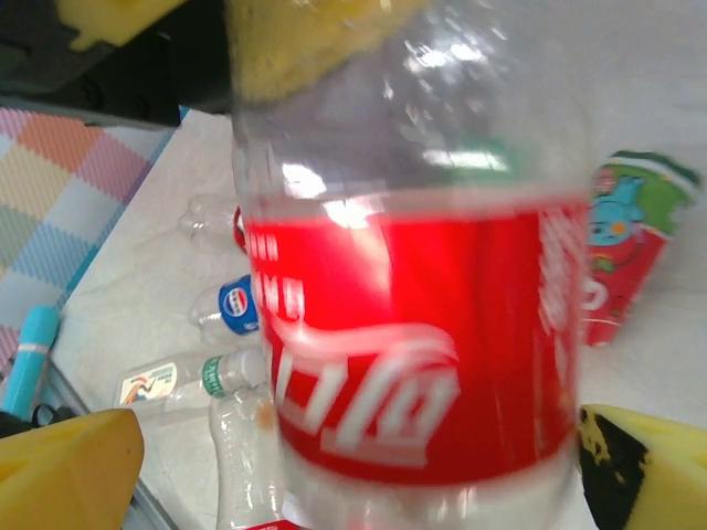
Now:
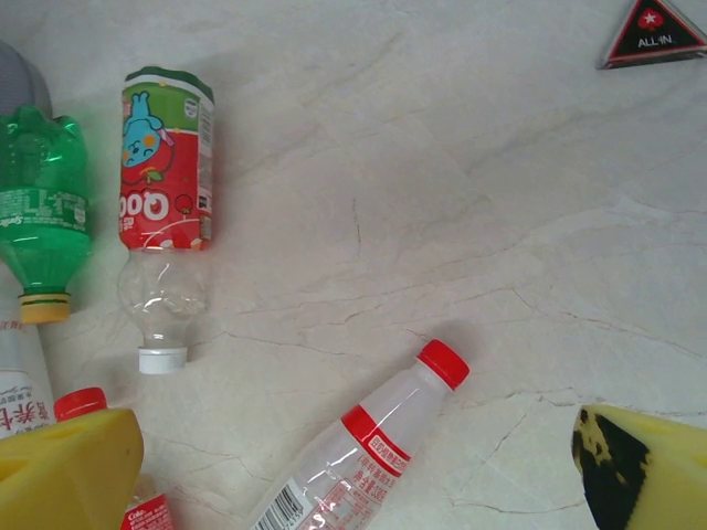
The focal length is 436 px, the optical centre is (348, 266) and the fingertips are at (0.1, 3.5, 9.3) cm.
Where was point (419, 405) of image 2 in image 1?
out of view
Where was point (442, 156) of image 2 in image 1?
out of view
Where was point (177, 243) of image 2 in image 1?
[587, 338]
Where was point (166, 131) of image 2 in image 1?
[642, 227]
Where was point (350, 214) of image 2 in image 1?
out of view
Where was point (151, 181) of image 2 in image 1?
[599, 269]
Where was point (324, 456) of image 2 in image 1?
out of view
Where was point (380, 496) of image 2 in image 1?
out of view
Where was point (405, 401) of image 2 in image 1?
out of view
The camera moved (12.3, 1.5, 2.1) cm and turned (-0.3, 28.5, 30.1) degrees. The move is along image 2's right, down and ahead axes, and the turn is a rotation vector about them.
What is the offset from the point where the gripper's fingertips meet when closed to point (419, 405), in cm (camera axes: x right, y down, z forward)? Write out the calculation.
Match in image 1: out of view, so can't triangulate
Depth by eye ≈ 24.7 cm
Right of the camera = (x − centre x) × depth / focal length = (419 − 348) × 24.7 / 436 = 4.0 cm
Down from the camera = (y − centre y) × depth / focal length = (405 − 266) × 24.7 / 436 = 7.9 cm
From the fingertips = (right, down, depth) − fingertips = (4.0, 7.9, 24.7) − (0.1, 3.5, 9.3) = (3.9, 4.4, 15.4) cm
Is that point where the fingertips would close? no
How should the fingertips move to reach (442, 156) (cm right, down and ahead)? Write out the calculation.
Match in image 1: out of view, so can't triangulate
Depth by eye ≈ 31.0 cm
Right of the camera = (x − centre x) × depth / focal length = (442 − 348) × 31.0 / 436 = 6.7 cm
Down from the camera = (y − centre y) × depth / focal length = (156 − 266) × 31.0 / 436 = -7.8 cm
From the fingertips = (right, down, depth) − fingertips = (6.7, -7.8, 31.0) − (0.1, 3.5, 9.3) = (6.6, -11.3, 21.7) cm
Is that point where the fingertips would close? no
